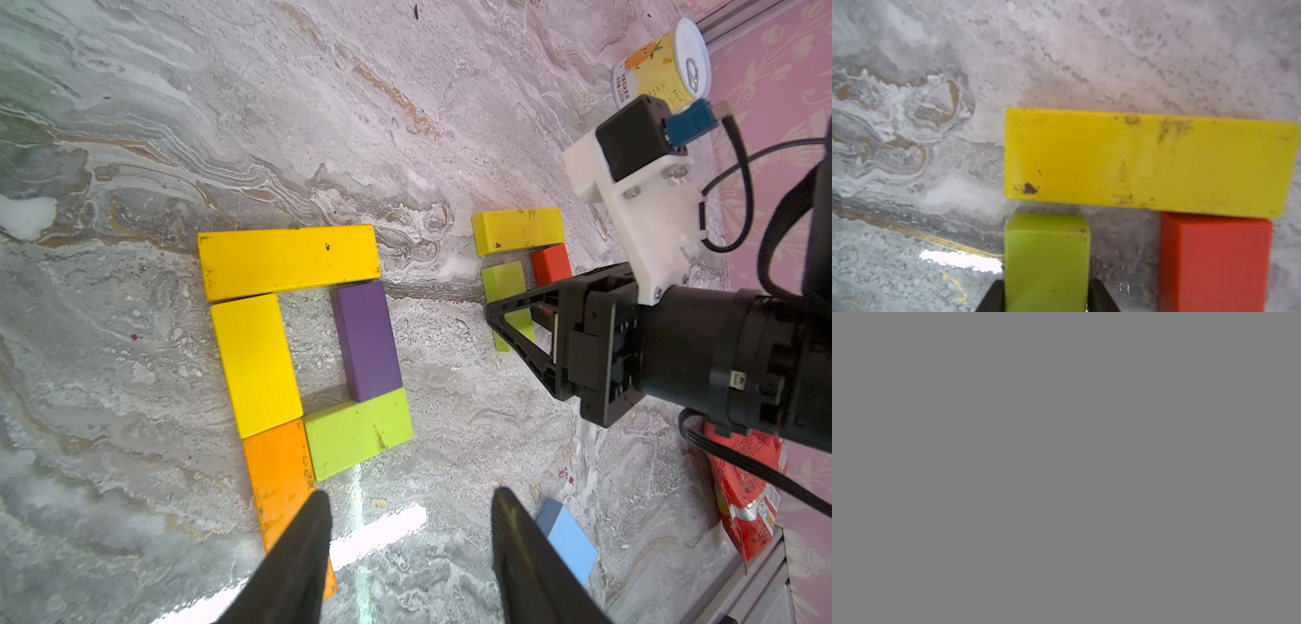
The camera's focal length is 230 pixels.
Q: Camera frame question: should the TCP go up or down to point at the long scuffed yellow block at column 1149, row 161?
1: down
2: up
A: 2
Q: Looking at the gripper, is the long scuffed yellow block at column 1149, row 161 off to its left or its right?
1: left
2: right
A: 2
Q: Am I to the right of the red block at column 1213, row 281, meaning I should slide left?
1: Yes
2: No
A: 2
